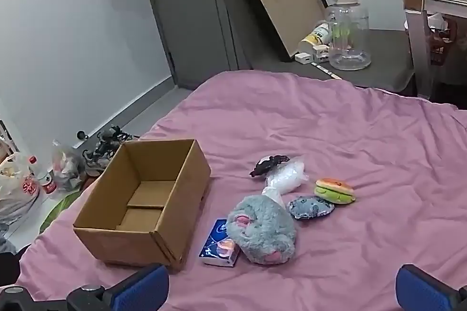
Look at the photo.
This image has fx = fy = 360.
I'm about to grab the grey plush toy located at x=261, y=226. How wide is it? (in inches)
approximately 4.1 inches
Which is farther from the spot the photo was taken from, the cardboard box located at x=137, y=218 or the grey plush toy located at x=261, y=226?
the cardboard box
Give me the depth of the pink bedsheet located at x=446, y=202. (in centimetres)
approximately 51.5 centimetres
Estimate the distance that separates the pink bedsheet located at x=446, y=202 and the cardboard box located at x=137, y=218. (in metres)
approximately 0.523 metres
